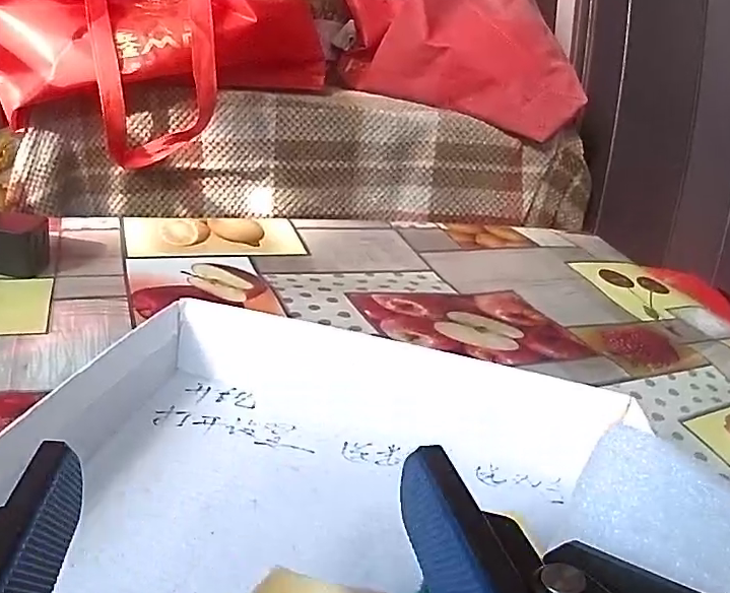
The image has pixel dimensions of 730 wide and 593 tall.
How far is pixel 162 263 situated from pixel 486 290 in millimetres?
273

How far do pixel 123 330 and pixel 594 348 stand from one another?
1.102ft

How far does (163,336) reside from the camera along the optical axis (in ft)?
1.00

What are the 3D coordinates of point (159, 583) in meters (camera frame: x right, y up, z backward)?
(-0.067, -0.099, -0.190)

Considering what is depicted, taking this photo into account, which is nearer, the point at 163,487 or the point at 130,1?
the point at 163,487

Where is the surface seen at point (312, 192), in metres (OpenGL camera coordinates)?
(-0.061, 0.123, -0.734)

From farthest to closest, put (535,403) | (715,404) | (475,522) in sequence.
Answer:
(715,404) → (535,403) → (475,522)

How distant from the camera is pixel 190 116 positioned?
628 mm

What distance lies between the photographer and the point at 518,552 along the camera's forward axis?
0.289 feet

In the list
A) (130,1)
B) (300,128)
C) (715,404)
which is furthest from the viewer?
(300,128)

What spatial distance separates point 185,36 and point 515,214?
0.45 meters

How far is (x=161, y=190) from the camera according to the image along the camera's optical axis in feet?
2.21

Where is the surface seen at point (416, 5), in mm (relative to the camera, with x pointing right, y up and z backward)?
(74, 347, -698)

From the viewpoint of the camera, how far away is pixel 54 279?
0.42 metres

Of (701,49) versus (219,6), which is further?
(701,49)

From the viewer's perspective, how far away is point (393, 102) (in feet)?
2.50

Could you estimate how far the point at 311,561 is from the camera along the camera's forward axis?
0.710 ft

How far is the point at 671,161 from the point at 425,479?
944 mm

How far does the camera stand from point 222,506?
0.23 m

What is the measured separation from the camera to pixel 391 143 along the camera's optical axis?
2.421 feet

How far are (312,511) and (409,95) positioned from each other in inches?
24.65

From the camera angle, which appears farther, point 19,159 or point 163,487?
point 19,159

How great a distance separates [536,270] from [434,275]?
4.44 inches
